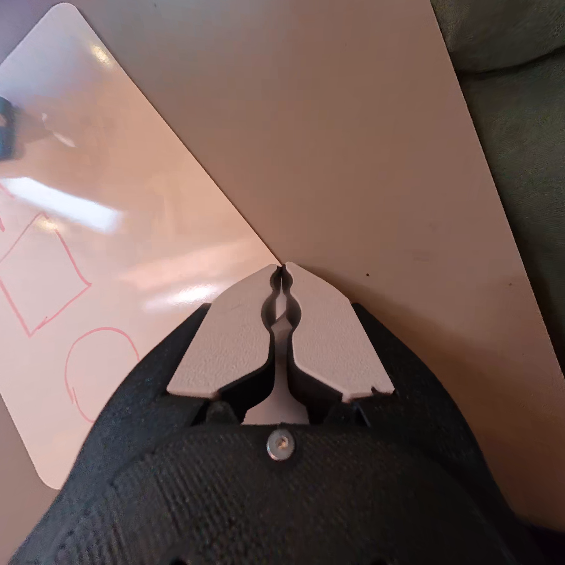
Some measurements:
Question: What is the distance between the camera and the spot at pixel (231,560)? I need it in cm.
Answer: 3.6 centimetres

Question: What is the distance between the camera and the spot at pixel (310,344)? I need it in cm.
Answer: 7.8 centimetres

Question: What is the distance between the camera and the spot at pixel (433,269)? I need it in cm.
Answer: 13.4 centimetres

